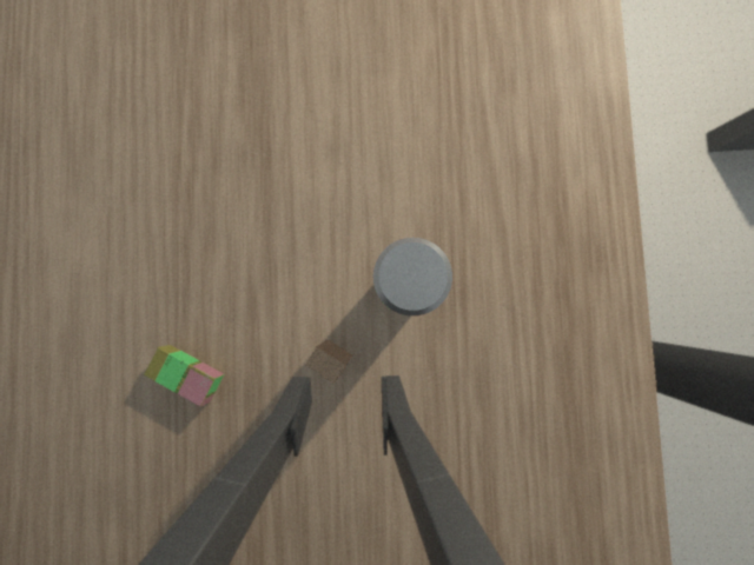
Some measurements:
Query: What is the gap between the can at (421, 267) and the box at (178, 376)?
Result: about 19.4 centimetres
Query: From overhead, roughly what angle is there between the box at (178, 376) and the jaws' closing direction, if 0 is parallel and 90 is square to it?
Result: about 27°
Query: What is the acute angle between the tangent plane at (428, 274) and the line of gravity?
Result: about 90°
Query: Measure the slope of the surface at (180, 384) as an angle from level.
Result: about 0°
